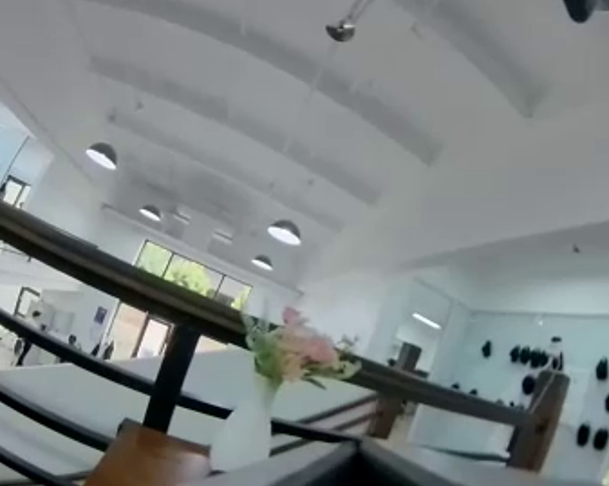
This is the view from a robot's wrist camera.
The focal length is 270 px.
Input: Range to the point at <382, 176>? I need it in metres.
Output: 4.56
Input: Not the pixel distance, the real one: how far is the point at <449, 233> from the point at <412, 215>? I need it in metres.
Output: 0.95
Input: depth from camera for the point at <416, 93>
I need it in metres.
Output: 2.97
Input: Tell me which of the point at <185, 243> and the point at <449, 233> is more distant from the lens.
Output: point at <185, 243>
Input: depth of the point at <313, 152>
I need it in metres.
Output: 4.78
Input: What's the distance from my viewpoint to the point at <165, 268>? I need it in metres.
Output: 6.62
